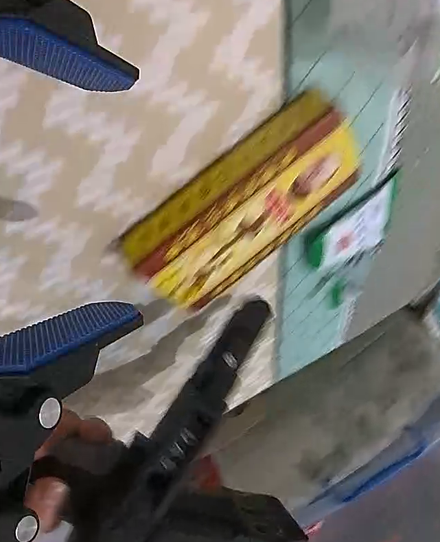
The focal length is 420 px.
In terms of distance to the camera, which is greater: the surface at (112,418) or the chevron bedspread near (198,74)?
The surface at (112,418)
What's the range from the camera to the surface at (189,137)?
6.9 inches
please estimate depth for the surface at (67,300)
8.5 inches
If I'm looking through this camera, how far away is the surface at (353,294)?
15.4 inches
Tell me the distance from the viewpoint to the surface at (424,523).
20.1 inches
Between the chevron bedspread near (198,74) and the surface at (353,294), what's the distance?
11.5 inches
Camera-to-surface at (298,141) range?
7.0 inches
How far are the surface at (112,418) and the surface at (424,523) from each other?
20.0 inches
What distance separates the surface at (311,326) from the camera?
15.6 inches
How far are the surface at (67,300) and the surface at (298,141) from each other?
5.7 inches
